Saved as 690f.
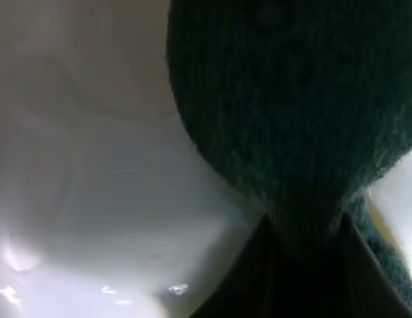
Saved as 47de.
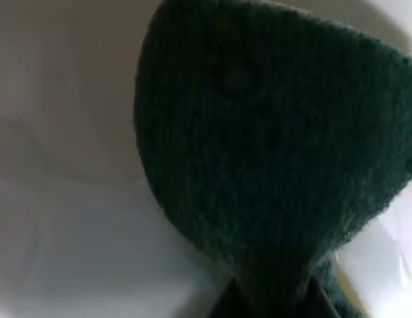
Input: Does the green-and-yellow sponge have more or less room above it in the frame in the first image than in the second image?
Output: less
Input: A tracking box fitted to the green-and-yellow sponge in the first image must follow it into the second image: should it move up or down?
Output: down
